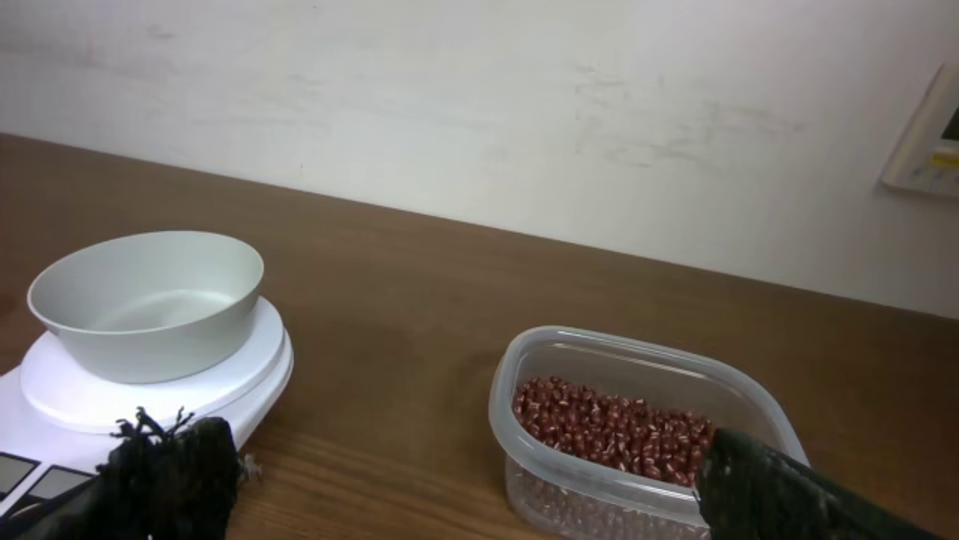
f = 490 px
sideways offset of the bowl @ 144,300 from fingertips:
left by 9.1 in
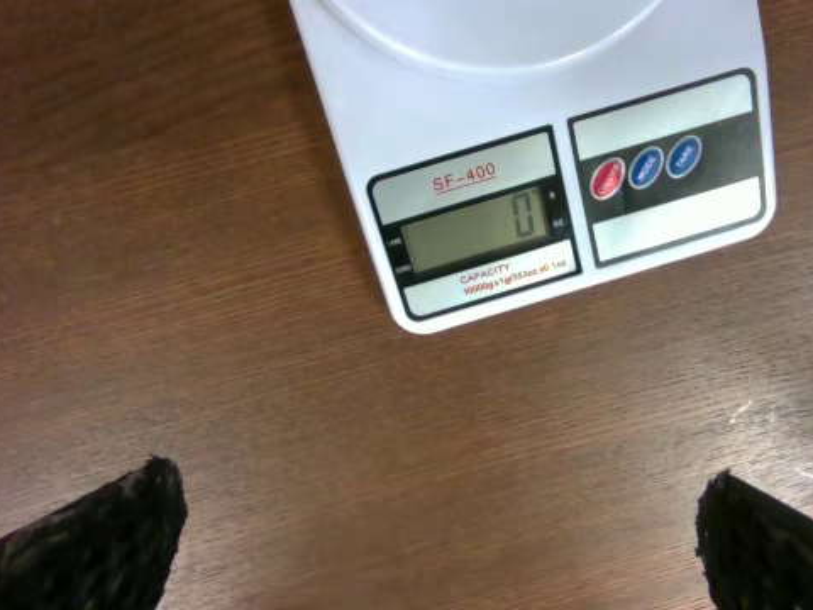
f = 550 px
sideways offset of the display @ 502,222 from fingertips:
right by 0.7 in
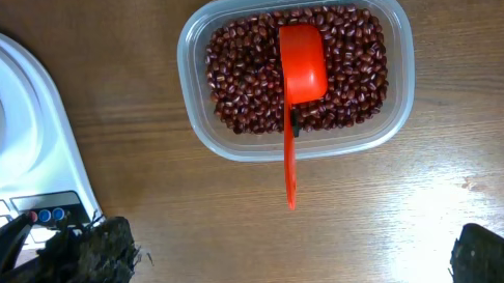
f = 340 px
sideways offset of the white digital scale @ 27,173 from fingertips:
left by 10.0 in
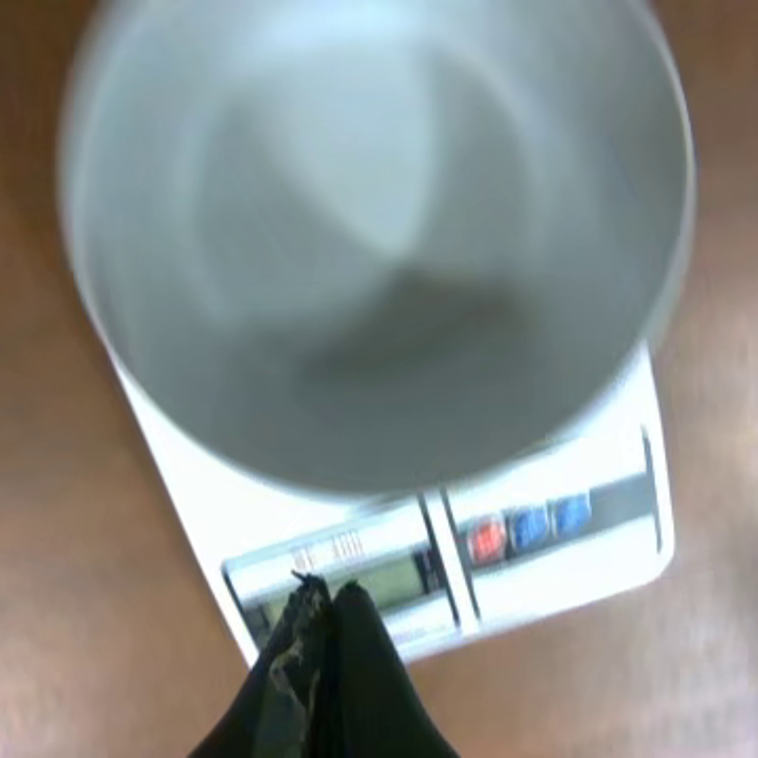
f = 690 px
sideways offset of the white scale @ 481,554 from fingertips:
right by 1.8 in
